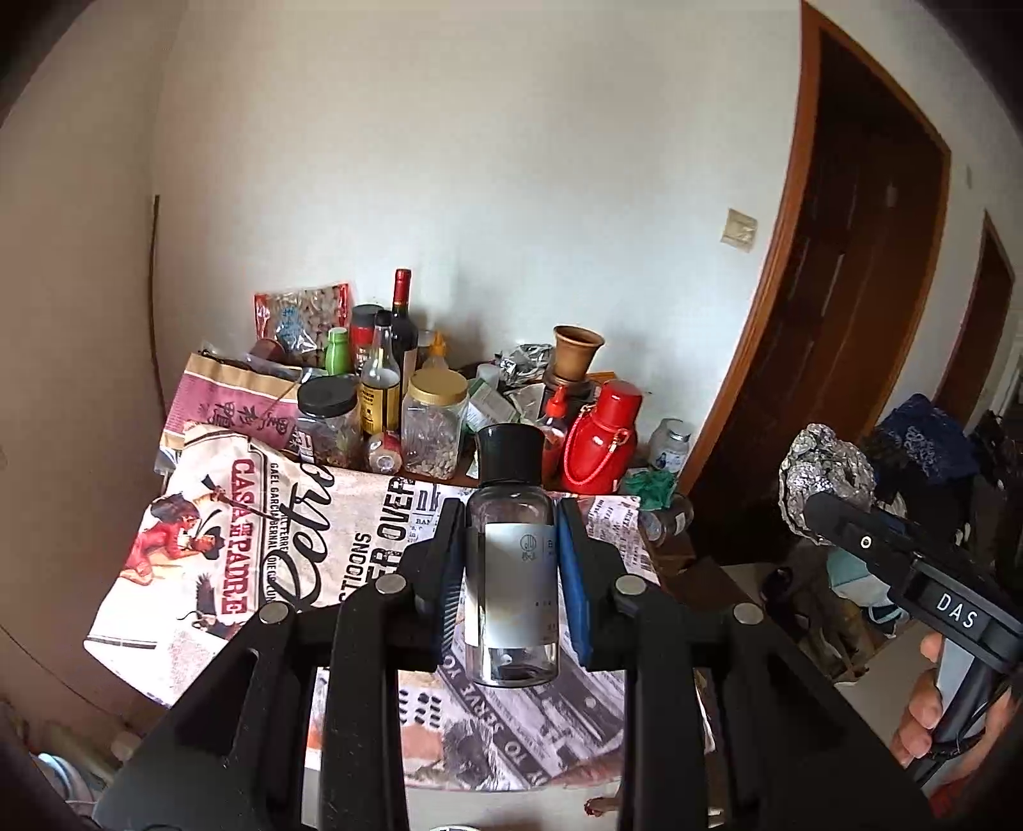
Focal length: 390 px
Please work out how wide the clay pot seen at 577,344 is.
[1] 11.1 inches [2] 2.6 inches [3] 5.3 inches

2

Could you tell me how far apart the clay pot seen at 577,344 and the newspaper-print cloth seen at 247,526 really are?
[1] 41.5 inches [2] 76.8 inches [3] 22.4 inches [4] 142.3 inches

3

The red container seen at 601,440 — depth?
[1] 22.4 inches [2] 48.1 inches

1

